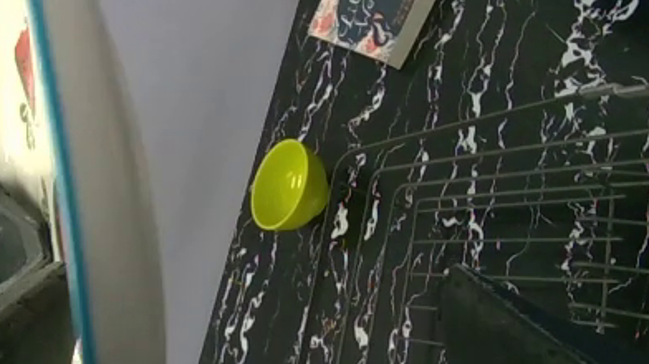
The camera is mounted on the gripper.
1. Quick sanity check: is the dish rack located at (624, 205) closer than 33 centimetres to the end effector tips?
No
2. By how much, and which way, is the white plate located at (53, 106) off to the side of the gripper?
Left by 3.1 centimetres
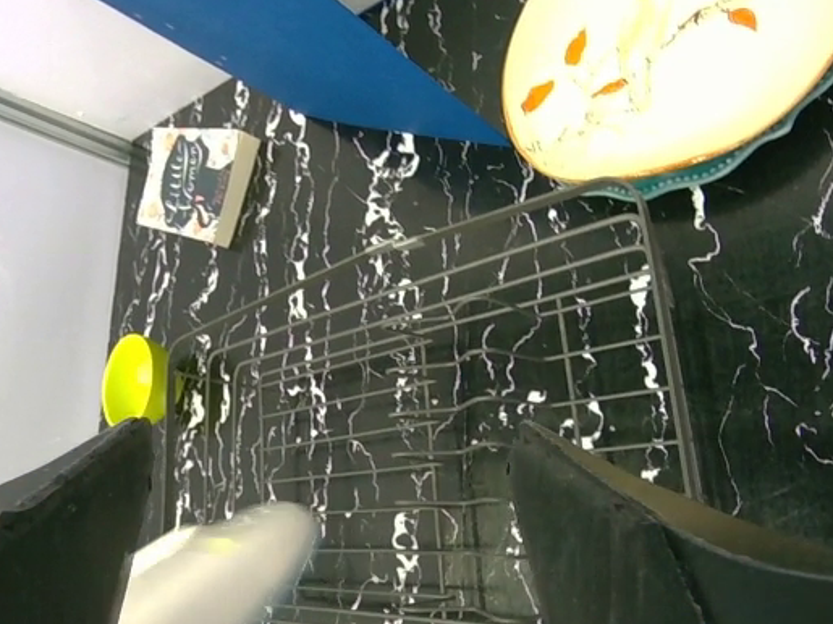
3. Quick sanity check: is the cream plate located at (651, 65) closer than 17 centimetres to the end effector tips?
No
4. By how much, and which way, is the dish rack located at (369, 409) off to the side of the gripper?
Right by 3.5 centimetres
